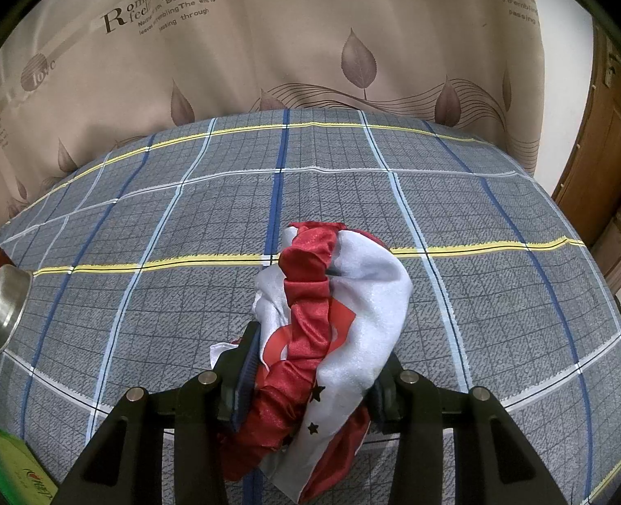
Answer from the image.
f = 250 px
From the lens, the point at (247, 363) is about 3 inches away.
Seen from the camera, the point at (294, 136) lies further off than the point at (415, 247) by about 5 inches.
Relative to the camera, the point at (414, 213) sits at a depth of 7 inches.
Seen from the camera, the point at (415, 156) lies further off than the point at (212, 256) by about 3 inches.
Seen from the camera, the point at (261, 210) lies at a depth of 7 inches.
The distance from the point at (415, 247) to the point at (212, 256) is 5 inches.
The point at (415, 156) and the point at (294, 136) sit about 6 inches from each other.
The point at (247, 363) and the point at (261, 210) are 5 inches apart.
